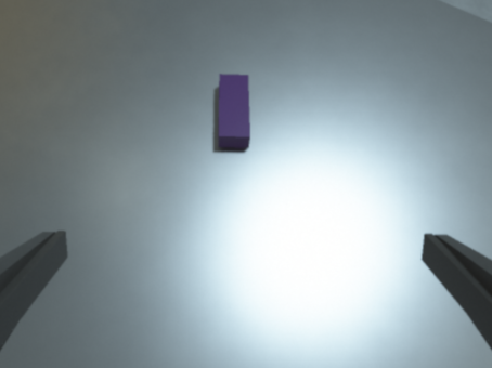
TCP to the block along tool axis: 287 mm.
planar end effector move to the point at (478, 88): Right 236 mm; up 3 mm.
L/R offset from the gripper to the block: Left 3 mm.
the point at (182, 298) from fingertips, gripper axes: Left 40 mm; down 128 mm; forward 184 mm.
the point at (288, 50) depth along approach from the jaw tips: 369 mm.
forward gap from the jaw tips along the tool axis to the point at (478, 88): 345 mm.
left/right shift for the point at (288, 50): Right 52 mm.
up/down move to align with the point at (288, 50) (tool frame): Up 39 mm.
